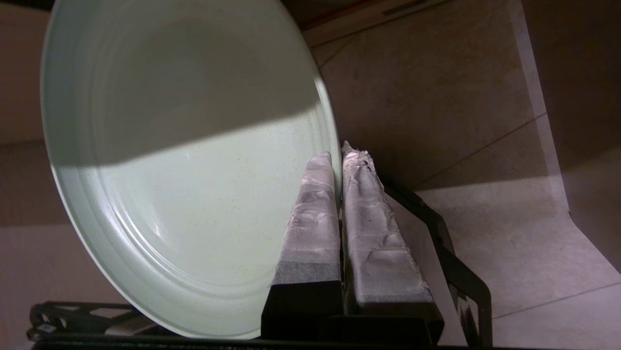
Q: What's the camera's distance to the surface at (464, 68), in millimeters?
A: 594 mm
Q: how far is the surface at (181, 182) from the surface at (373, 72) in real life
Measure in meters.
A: 0.554 m
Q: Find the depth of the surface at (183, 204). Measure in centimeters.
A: 21.2 cm
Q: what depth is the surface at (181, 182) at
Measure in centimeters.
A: 21.1 cm
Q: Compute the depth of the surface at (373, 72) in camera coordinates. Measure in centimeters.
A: 66.8 cm
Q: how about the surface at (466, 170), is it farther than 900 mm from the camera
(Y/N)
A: N
